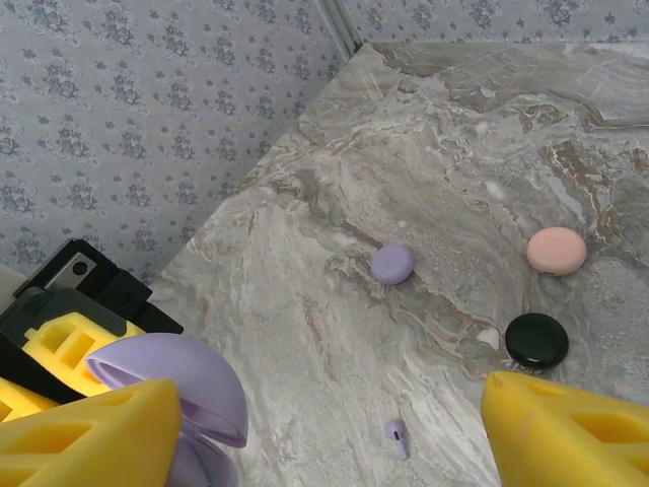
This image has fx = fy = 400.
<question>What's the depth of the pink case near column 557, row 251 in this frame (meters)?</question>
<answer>0.367 meters</answer>
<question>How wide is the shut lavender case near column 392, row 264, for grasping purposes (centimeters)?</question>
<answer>4.9 centimeters</answer>
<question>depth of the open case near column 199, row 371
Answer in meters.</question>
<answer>0.097 meters</answer>
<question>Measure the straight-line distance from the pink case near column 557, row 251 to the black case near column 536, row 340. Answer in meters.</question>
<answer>0.090 meters</answer>
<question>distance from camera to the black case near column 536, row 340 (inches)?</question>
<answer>13.1 inches</answer>
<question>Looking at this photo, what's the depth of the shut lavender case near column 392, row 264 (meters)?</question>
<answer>0.448 meters</answer>
